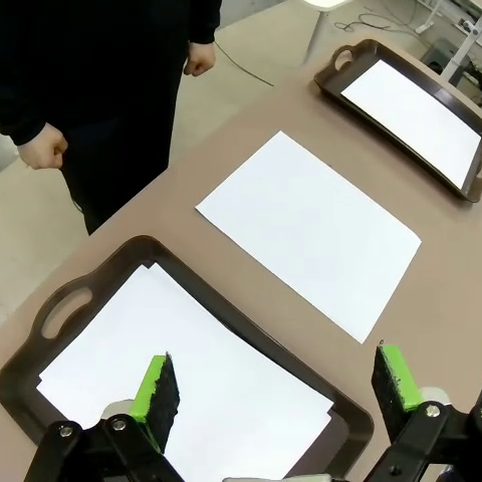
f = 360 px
At its longest, the white paper at (339, 250) measures roughly 0.293 meters.
The camera depth at the white paper at (339, 250) is 0.514 meters.
